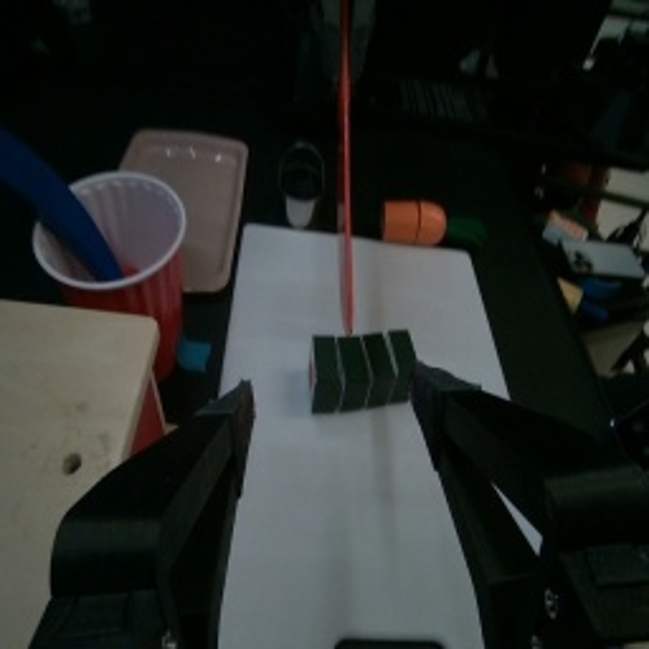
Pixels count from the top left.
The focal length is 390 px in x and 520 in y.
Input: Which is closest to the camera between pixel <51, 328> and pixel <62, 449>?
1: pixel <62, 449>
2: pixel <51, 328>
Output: 1
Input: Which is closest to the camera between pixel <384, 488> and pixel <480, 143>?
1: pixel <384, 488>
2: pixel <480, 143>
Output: 1
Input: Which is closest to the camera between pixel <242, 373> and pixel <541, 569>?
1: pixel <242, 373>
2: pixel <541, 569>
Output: 2
